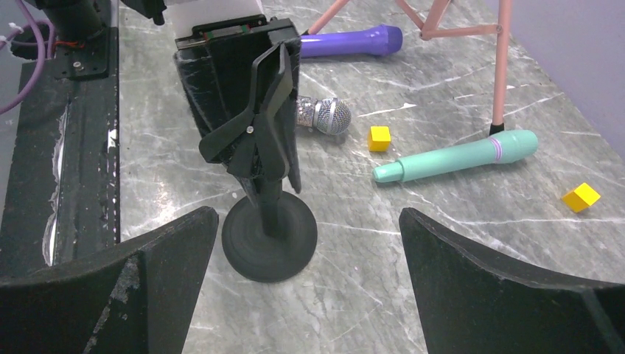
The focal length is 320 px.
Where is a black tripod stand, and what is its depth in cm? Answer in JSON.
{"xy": [259, 166], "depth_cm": 19.6}
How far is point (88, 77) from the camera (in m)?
0.467
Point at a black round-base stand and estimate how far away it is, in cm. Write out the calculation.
Pixel: (267, 258)
Edge pixels: (222, 245), (317, 231)
Size in pixels = sqrt((317 - 222)^2 + (245 - 231)^2) = 96 px
Physical size ≈ 11.0 cm
Distance = focal length * physical size / size in pixels = 320 * 11.0 / 96 = 36.7 cm
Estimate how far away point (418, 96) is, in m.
0.512
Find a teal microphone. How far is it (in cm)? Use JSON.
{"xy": [508, 145], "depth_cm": 42.8}
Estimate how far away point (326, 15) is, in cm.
49.9
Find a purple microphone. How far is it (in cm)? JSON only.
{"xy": [378, 40], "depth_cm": 51.4}
